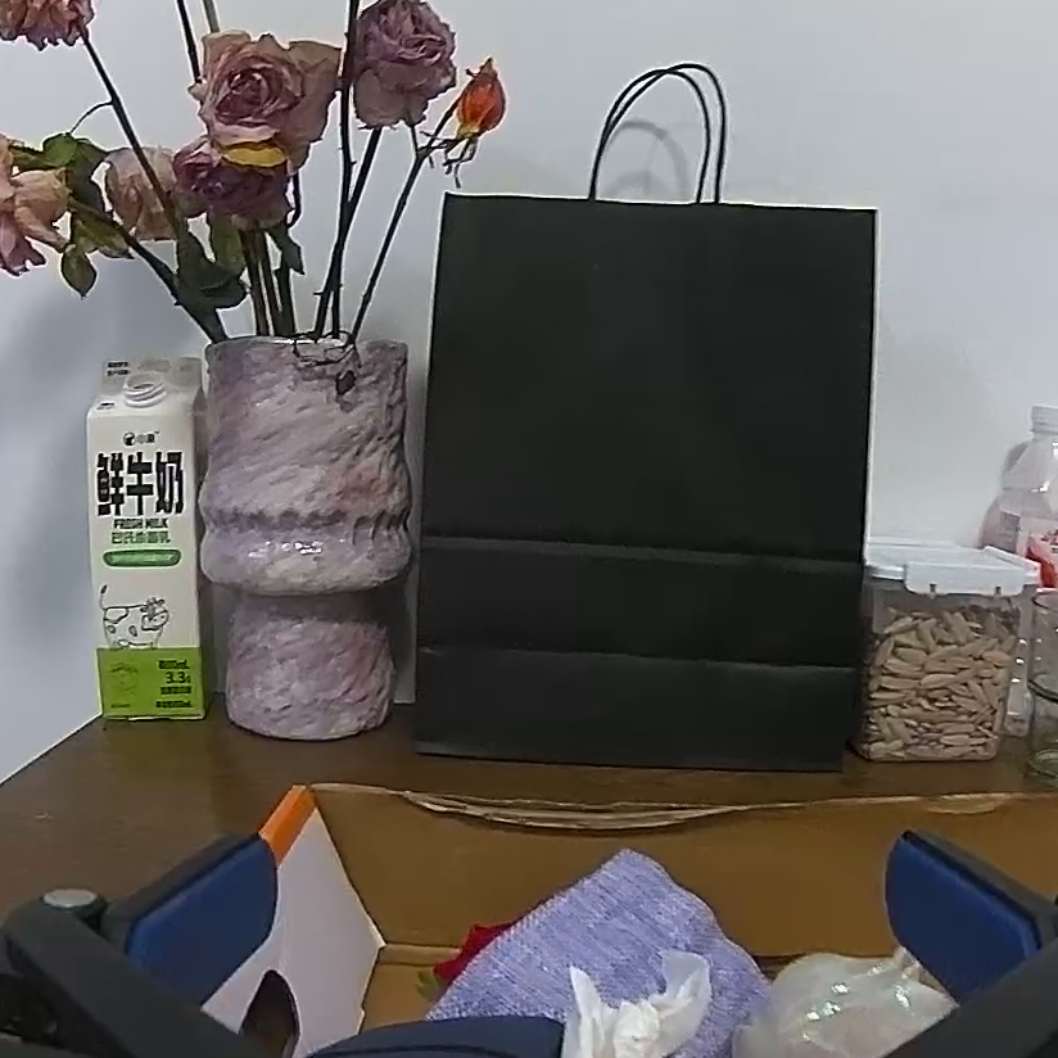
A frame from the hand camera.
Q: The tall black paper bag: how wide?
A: 10.1 inches
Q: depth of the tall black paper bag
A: 21.3 inches
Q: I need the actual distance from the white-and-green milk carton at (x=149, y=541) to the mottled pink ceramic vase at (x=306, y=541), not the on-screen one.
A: 4.7 inches
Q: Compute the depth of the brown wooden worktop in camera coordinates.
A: 19.8 inches
